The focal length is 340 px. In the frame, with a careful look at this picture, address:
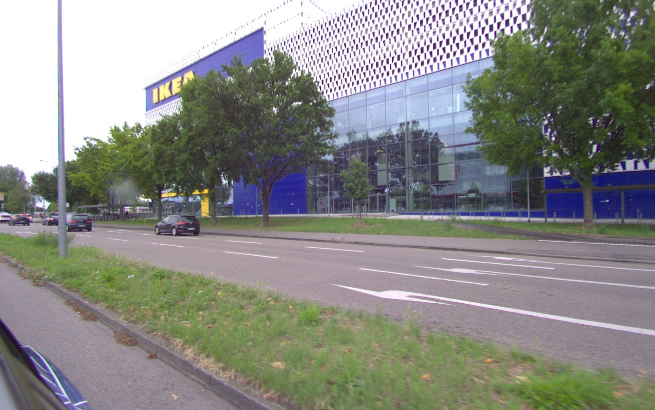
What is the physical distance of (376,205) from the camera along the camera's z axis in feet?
137

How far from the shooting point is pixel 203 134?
109ft

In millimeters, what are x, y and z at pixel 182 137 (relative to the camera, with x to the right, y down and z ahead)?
(-13157, -6082, 32072)

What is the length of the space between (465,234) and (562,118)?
7835 mm

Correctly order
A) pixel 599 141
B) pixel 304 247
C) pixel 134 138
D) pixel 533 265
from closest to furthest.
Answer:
pixel 533 265 < pixel 304 247 < pixel 599 141 < pixel 134 138

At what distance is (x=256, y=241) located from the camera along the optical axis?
19.6m

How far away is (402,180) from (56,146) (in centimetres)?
4786

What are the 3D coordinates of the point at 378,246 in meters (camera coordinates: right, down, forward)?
(2.69, 1.96, 16.20)

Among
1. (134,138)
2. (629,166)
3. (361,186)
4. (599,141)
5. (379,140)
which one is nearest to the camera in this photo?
(599,141)

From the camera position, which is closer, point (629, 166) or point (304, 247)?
point (304, 247)

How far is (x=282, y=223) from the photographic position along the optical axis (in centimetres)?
3269

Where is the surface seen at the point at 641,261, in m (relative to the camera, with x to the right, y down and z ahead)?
(9.53, 1.67, 10.15)

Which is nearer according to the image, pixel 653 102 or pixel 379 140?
pixel 653 102

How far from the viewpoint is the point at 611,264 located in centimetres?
947

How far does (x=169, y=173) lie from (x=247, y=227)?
355 inches

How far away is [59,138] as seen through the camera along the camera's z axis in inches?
389

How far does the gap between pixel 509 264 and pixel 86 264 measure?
36.2 feet

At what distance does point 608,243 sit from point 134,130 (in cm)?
5556

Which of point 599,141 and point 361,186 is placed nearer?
point 599,141

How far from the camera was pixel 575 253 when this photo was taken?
11673 millimetres

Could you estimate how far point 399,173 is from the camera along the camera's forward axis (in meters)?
51.2

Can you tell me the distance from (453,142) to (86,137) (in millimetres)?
48713

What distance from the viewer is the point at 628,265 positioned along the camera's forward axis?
953 centimetres
